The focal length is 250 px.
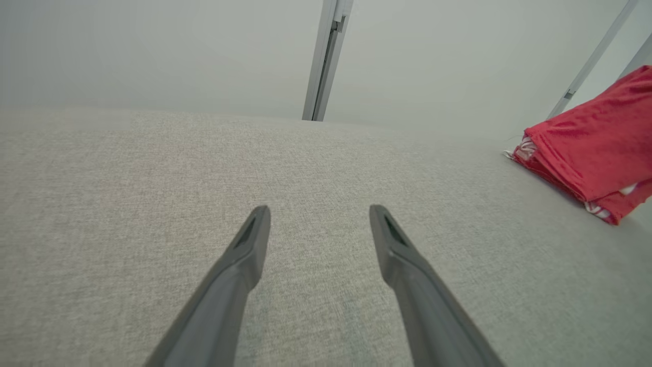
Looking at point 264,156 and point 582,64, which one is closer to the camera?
point 264,156

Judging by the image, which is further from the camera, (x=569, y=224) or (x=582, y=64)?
(x=582, y=64)

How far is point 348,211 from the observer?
197 millimetres

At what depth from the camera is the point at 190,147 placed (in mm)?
225

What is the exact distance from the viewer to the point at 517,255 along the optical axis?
206 millimetres

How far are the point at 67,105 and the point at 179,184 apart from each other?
0.542 m

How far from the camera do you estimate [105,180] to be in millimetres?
168

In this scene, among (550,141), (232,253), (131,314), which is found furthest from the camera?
(550,141)

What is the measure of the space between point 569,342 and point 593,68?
1238 millimetres

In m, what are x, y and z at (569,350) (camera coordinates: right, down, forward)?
(0.155, 0.100, 0.149)

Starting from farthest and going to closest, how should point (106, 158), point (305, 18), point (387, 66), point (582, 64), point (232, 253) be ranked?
point (582, 64) → point (387, 66) → point (305, 18) → point (106, 158) → point (232, 253)

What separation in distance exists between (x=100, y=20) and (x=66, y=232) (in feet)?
1.691

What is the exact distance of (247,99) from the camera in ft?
1.962

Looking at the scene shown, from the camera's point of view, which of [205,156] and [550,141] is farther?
[550,141]

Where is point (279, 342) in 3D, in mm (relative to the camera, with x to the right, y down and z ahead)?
(-22, 68, 114)

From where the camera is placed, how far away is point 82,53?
0.437 metres

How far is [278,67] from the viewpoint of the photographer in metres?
0.579

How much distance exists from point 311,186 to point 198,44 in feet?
1.584

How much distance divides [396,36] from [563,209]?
541 millimetres

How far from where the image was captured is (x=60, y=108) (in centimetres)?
25.0

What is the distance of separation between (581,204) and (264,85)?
25.11 inches

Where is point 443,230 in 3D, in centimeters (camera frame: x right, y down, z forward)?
(9.8, 3.0, 20.7)

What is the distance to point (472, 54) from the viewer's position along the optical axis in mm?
720
